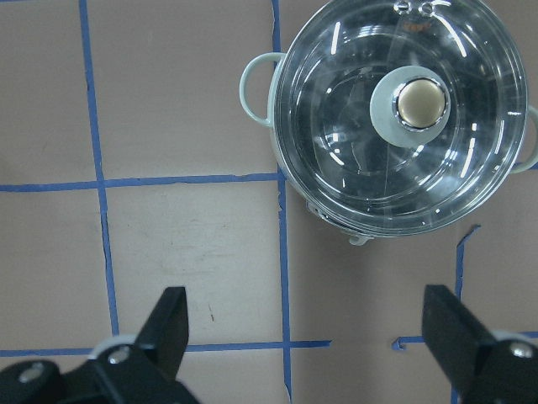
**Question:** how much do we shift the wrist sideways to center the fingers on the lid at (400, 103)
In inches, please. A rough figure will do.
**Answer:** right: 3 inches

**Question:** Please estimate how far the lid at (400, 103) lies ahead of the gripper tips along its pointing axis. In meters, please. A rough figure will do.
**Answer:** 0.18 meters

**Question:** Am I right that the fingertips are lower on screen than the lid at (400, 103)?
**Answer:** yes

